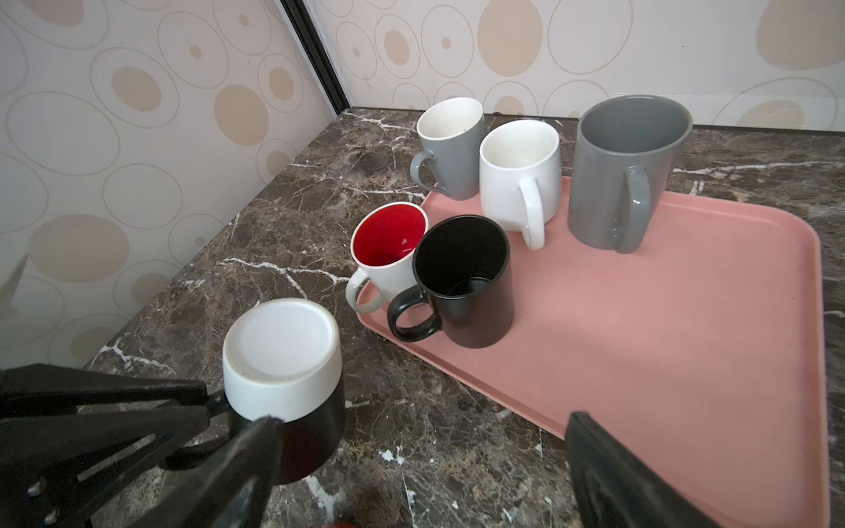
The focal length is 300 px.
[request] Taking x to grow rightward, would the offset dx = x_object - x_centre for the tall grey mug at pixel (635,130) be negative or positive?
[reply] Positive
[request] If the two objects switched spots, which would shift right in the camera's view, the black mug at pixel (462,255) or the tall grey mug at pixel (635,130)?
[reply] The black mug
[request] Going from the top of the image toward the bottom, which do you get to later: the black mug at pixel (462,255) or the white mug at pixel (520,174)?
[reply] The black mug
